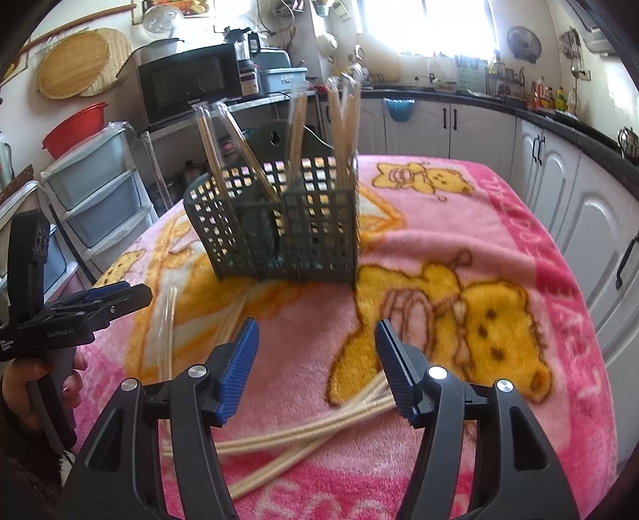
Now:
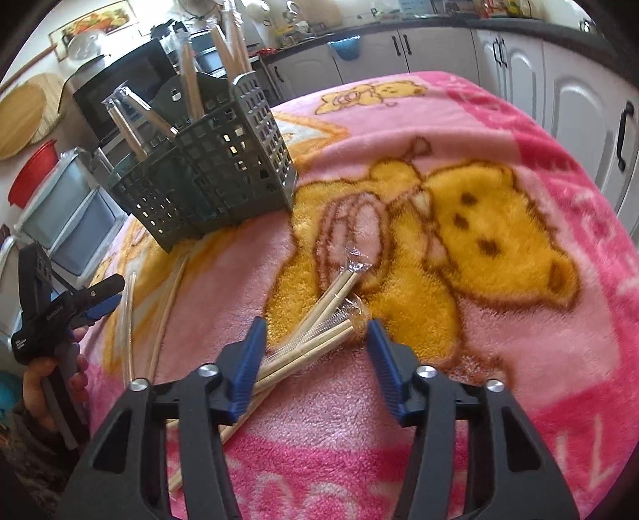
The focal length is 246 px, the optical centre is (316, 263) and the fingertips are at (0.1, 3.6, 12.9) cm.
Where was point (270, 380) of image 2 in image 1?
[335, 427]
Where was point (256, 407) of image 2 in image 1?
[320, 444]
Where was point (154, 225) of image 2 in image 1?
[215, 253]
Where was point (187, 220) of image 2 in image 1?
[255, 263]
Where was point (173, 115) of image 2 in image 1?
[265, 156]
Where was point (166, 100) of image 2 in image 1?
[263, 139]
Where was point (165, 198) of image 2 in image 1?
[243, 237]
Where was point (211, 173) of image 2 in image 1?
[301, 236]
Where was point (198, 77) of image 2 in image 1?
[304, 134]
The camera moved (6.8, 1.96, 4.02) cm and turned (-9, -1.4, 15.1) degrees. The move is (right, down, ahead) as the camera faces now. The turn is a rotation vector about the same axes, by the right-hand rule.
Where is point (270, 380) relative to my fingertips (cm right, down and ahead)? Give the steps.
In image 1: (335, 427)
Lens distortion: too large to triangulate
Estimated depth ≈ 11.3 cm
Right of the camera ≈ -2.4 cm
Down from the camera ≈ 5.9 cm
Offset = (right, down, depth) - fingertips = (-2.4, 5.9, 11.3) - (0.1, 3.6, 12.9) = (-2.5, 2.3, -1.6) cm
Between the fingers? maybe
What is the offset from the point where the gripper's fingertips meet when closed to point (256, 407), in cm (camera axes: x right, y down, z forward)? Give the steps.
In image 1: (320, 444)
Lens distortion: too large to triangulate
Estimated depth ≈ 11.2 cm
Right of the camera ≈ -3.2 cm
Down from the camera ≈ 7.7 cm
Offset = (right, down, depth) - fingertips = (-3.2, 7.7, 11.2) - (0.1, 3.6, 12.9) = (-3.3, 4.1, -1.7) cm
Between the fingers? no
